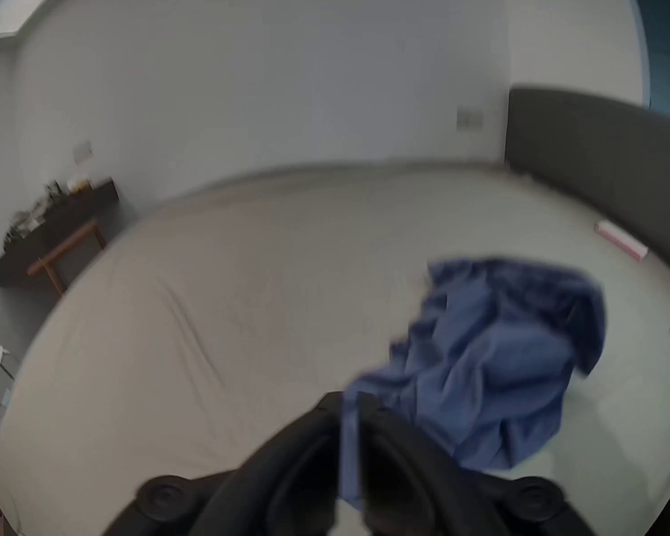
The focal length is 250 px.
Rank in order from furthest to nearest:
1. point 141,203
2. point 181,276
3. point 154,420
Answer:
point 141,203 > point 181,276 > point 154,420

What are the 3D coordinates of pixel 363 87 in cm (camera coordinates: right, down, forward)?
(12.5, -86.3, 101.9)

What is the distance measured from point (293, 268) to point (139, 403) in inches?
13.57

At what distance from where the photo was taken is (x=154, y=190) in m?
1.148

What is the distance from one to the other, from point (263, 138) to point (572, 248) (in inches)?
50.19

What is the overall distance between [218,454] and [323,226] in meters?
0.515

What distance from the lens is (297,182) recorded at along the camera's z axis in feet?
3.259

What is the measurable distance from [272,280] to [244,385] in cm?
21.2

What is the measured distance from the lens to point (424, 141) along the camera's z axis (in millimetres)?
1191

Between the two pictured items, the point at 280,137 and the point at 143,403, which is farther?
the point at 280,137

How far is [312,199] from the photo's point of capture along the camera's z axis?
792mm

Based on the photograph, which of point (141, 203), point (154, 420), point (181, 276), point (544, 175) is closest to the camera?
point (154, 420)

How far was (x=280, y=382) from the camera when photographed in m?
0.275

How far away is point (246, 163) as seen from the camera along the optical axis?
1.166 meters

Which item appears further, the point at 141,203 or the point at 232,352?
the point at 141,203

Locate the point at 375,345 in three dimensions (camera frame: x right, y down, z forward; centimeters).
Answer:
(5.0, 9.7, 30.8)

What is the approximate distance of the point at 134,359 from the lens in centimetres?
31.4

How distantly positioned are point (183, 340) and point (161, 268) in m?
0.301

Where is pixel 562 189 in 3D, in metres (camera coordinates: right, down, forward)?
(1.041, -0.388, 0.835)

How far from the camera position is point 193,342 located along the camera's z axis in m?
0.338

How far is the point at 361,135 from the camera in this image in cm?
115.4

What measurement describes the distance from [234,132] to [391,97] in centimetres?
77.2

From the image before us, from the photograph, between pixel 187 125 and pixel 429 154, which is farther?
pixel 429 154
